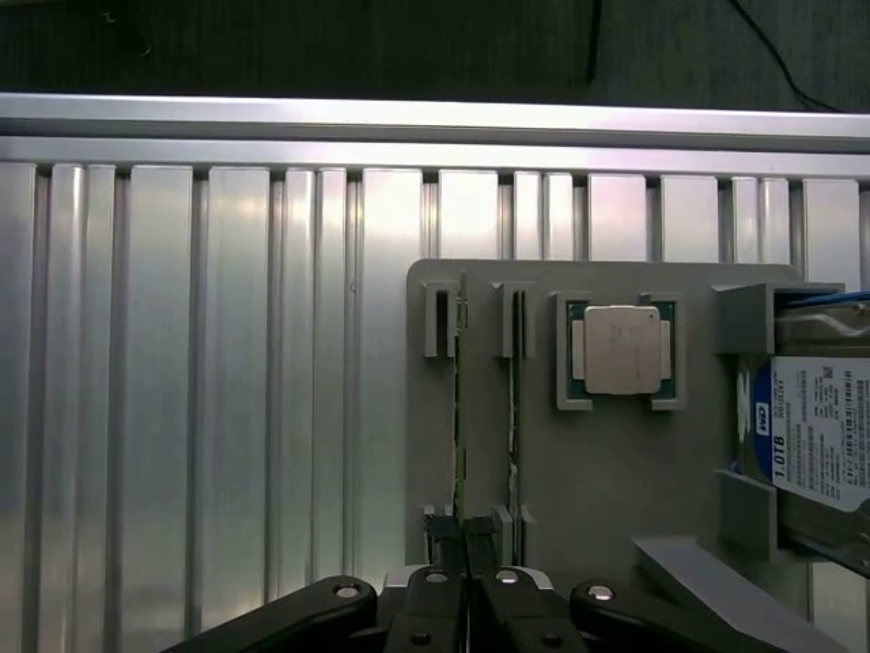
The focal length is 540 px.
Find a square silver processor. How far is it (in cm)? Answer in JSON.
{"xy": [620, 339], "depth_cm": 26.0}
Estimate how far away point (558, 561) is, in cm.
26.8
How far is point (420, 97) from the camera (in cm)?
114.8
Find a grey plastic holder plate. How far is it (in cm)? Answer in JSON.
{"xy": [615, 472], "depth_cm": 27.0}
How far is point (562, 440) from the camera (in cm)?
26.9
